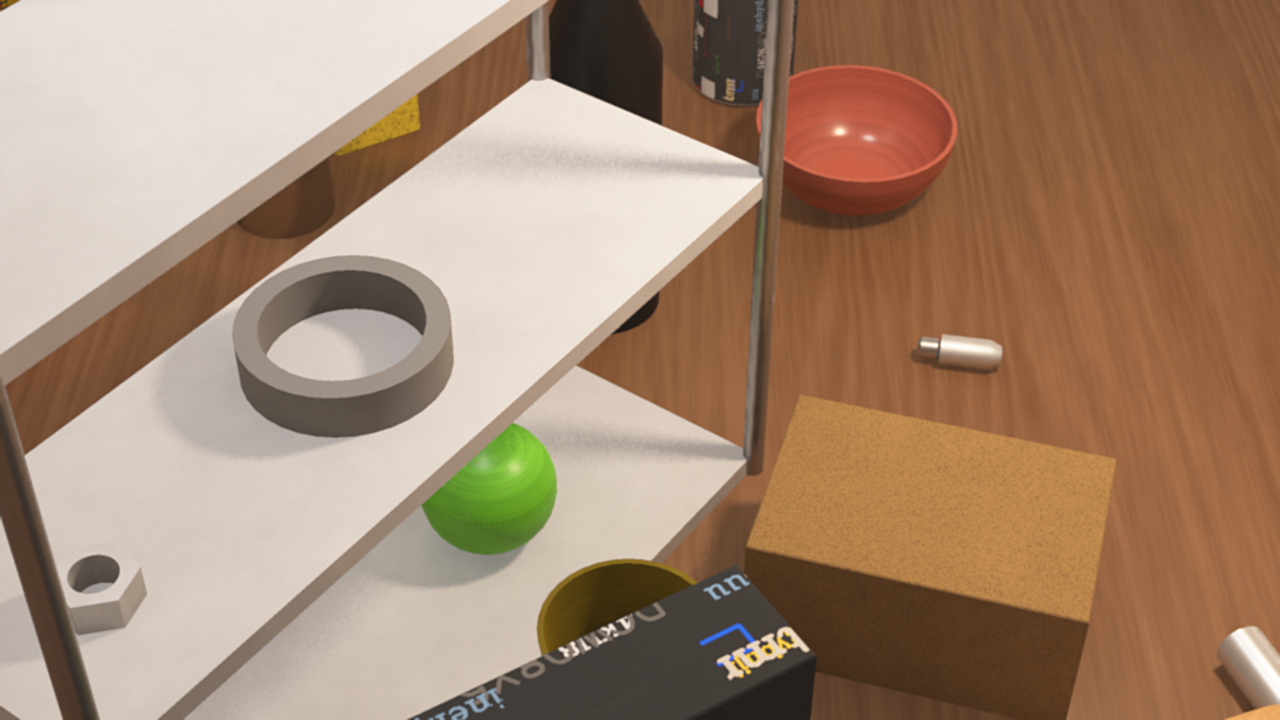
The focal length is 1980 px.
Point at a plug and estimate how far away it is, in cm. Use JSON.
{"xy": [961, 351], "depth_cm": 121.8}
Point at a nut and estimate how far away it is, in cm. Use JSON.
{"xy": [106, 602], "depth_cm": 78.1}
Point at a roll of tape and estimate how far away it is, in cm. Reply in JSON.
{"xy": [351, 397], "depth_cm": 85.9}
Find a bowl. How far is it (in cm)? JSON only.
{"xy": [863, 138], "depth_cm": 139.1}
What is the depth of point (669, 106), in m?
1.44
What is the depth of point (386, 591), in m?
1.08
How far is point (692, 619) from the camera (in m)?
0.71
